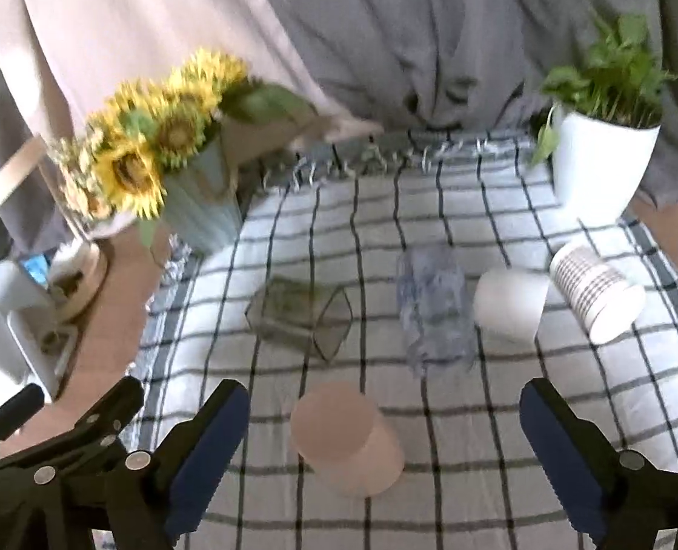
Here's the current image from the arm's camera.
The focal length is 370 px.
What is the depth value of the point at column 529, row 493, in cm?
23.6
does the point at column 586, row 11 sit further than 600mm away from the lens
no
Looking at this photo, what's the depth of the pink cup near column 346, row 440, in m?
0.212
